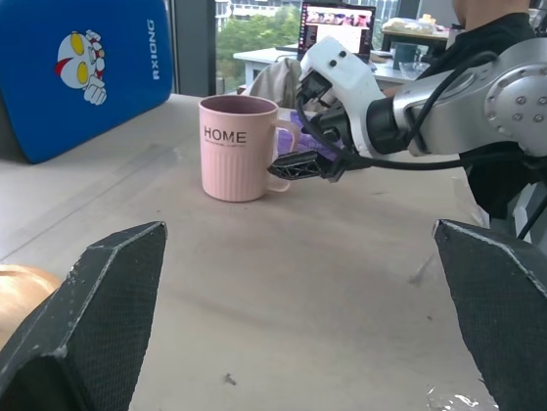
(1) Need to know the nearer one: the spot at (400,388) or the spot at (84,307).
Solution: the spot at (84,307)
(2) What's the distance from my viewpoint to the mug?
Solution: around 0.347 metres
